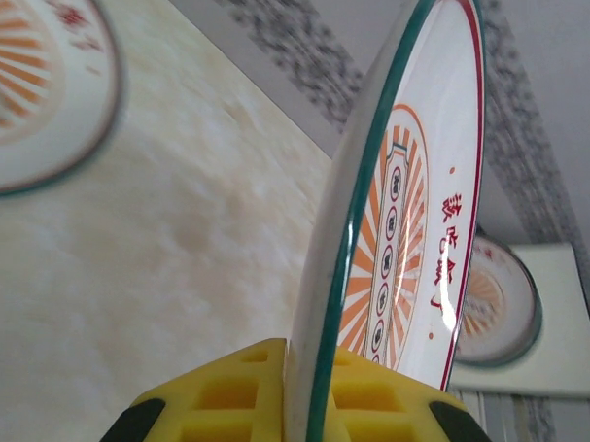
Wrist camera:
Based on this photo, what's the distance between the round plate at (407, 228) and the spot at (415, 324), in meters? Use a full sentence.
In the real scene, the round plate at (407, 228) and the spot at (415, 324) are separated by 0.057 m, point to point.
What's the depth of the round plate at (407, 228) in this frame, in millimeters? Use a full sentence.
Seen from the camera, the round plate at (407, 228) lies at a depth of 164 mm.
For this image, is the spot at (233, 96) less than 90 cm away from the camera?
Yes.
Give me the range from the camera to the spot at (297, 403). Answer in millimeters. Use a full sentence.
Measured from the camera, the spot at (297, 403) is 58 mm away.
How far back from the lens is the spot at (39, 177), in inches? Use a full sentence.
Looking through the camera, the spot at (39, 177) is about 9.1 in away.
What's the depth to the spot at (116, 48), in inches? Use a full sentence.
In camera coordinates, the spot at (116, 48) has a depth of 11.6 in.
